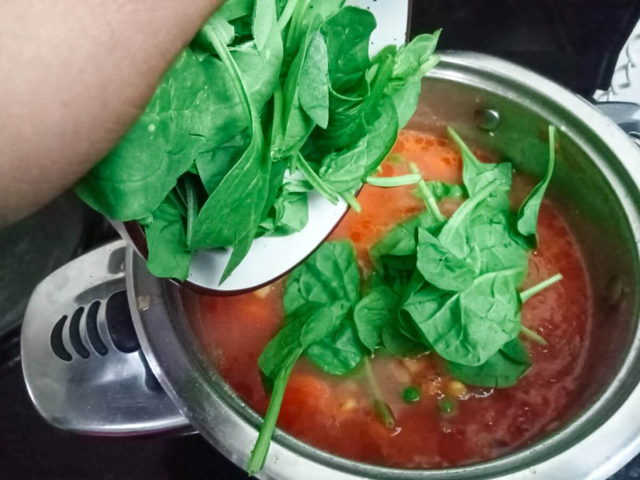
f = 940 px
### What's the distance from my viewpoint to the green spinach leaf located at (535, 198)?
45.0 centimetres

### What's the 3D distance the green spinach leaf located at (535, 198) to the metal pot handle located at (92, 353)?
21.6 centimetres

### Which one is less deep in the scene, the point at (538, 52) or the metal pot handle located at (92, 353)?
the metal pot handle located at (92, 353)

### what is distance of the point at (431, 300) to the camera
40.9 centimetres

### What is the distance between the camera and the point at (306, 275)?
43.8 centimetres

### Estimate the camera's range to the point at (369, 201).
48.7 centimetres

